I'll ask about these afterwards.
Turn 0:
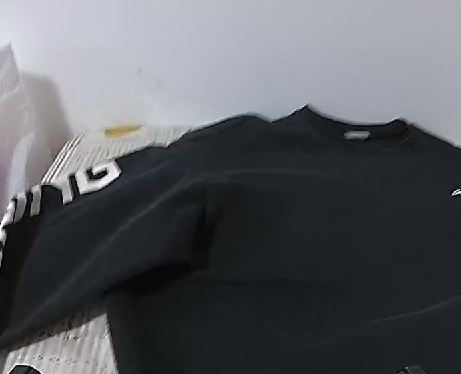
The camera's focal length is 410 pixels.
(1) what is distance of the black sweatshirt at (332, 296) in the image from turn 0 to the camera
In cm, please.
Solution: 34.2 cm
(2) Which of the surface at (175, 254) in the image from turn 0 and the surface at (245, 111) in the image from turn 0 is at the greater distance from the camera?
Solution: The surface at (245, 111) in the image from turn 0
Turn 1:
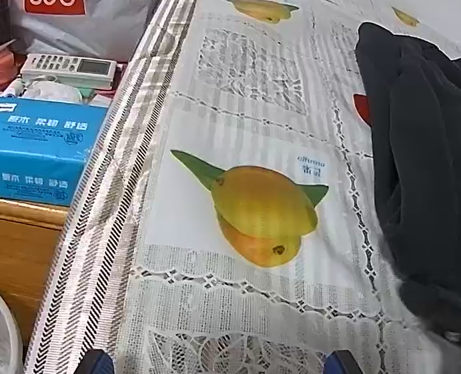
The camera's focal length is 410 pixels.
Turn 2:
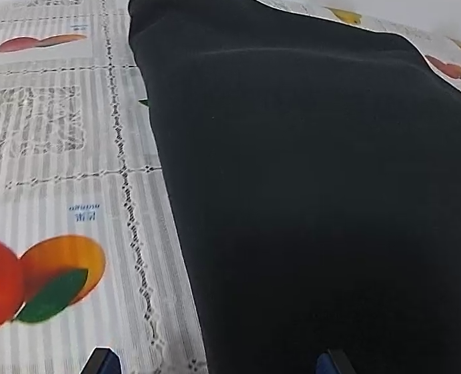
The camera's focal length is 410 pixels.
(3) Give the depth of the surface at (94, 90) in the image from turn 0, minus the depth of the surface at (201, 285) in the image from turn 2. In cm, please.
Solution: 46.2 cm
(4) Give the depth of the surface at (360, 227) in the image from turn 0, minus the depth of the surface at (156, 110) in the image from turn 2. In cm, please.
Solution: 21.4 cm
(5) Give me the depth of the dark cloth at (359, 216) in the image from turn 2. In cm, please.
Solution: 16.4 cm
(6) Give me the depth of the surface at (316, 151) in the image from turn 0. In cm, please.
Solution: 56.4 cm
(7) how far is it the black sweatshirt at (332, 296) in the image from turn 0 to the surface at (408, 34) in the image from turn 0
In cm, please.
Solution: 44.6 cm
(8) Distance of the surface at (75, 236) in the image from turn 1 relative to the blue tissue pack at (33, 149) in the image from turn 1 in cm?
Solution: 19.9 cm
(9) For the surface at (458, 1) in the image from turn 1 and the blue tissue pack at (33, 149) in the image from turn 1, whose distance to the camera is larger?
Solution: The surface at (458, 1) in the image from turn 1
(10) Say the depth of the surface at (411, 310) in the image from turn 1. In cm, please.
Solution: 17.6 cm
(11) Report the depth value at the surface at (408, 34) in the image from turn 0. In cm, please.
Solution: 56.8 cm
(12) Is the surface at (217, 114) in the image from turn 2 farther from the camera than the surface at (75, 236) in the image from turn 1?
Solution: Yep
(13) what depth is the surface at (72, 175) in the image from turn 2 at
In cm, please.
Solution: 22.6 cm
